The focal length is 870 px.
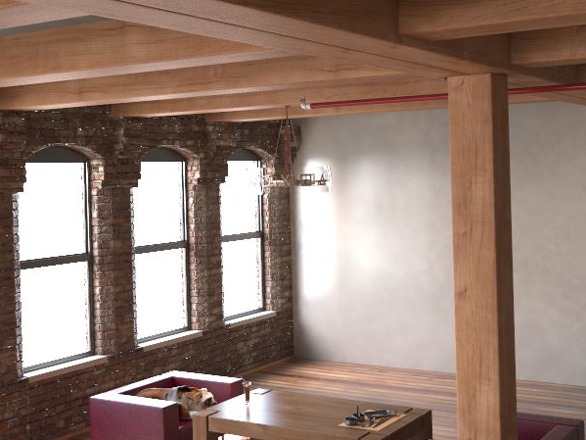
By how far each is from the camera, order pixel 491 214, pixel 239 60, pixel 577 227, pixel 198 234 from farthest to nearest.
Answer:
pixel 198 234 → pixel 577 227 → pixel 491 214 → pixel 239 60

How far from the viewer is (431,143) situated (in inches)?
415

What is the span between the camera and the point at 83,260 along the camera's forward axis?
9092 millimetres

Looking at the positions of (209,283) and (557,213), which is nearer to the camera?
(557,213)

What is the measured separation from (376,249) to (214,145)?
2.48m

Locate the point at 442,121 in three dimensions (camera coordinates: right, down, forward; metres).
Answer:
(1.83, -1.21, 10.44)

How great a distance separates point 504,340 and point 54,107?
175 inches

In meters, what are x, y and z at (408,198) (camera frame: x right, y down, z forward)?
(1.45, -0.27, 10.78)

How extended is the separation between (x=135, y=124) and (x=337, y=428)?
4044 millimetres

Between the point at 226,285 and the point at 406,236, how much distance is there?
2328 millimetres

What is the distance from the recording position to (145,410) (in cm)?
750

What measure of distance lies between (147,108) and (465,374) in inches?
185

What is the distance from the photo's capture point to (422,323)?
35.4 ft

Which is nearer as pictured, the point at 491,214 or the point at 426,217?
the point at 491,214

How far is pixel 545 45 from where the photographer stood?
4981 millimetres

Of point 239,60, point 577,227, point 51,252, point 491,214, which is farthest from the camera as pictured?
point 577,227

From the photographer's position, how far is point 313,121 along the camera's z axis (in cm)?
1150

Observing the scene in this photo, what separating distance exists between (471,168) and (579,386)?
5.32 metres

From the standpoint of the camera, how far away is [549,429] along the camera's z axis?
21.0 ft

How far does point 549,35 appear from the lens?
16.3 ft

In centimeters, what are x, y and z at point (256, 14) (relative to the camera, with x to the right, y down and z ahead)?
(-13, -75, 313)

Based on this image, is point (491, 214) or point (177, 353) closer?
point (491, 214)

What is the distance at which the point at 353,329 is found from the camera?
37.2 feet
